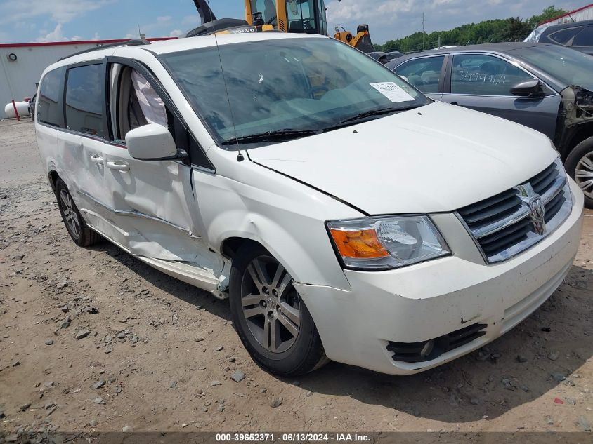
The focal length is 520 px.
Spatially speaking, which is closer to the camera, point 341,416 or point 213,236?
point 341,416

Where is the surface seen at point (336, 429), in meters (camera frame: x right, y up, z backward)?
(0.19, -0.99, -2.46)

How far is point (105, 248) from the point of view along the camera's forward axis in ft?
17.6

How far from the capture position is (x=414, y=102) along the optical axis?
3.66m

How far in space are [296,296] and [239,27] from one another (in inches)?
152

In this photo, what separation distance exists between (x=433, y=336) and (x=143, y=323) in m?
2.25

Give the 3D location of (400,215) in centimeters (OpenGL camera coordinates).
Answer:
(46, 3, -229)

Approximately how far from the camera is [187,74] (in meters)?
3.24

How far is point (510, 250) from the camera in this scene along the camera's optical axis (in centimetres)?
243

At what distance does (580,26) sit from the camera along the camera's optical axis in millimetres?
8526

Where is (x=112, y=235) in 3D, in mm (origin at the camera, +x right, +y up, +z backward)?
(-1562, -113, -4374)

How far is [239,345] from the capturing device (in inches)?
128

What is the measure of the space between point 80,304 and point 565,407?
136 inches

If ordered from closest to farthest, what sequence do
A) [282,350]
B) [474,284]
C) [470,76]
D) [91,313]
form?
[474,284], [282,350], [91,313], [470,76]

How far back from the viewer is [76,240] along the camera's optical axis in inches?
213

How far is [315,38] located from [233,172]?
6.21 feet

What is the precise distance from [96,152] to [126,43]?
94 cm

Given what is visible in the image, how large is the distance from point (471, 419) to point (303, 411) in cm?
81

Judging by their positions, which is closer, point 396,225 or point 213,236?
point 396,225

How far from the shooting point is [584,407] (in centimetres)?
238

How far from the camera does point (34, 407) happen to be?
2.94 meters

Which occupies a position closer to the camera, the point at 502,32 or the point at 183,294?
the point at 183,294

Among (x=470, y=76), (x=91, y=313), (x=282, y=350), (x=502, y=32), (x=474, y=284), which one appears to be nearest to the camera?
(x=474, y=284)
